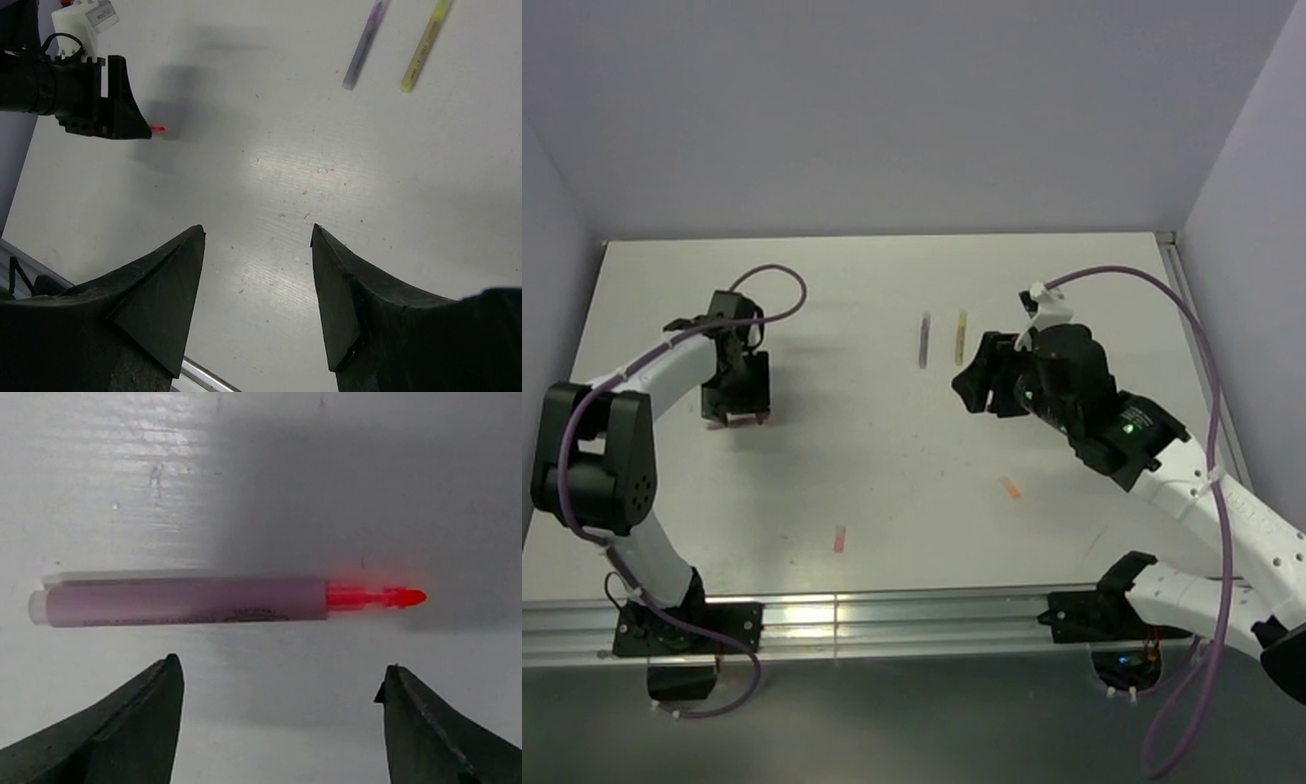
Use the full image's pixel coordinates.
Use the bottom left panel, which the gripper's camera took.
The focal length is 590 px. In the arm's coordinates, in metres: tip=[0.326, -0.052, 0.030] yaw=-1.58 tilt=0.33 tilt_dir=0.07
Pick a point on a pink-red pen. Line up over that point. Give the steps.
Pink-red pen: pixel (221, 601)
Going straight down, the gripper lands at: (288, 630)
Error right in the picture ≈ -0.017 m
Error up in the picture ≈ 0.014 m
Picture right, in the arm's axes = (cos(yaw), sin(yaw)) = (cos(-1.58), sin(-1.58)) = (-0.009, -1.000)
Picture up, in the arm's axes = (-sin(yaw), cos(yaw)) = (1.000, -0.009)
Move = error right · picture right + error up · picture up = -0.017 · (-0.009, -1.000) + 0.014 · (1.000, -0.009) = (0.014, 0.017) m
Goal = tip + move = (0.326, -0.052) + (0.014, 0.017) = (0.340, -0.035) m
Distance to move = √(0.014² + 0.017²) = 0.022 m
Lined up before the move (within 0.02 m)? 0.022 ≥ 0.02, so no
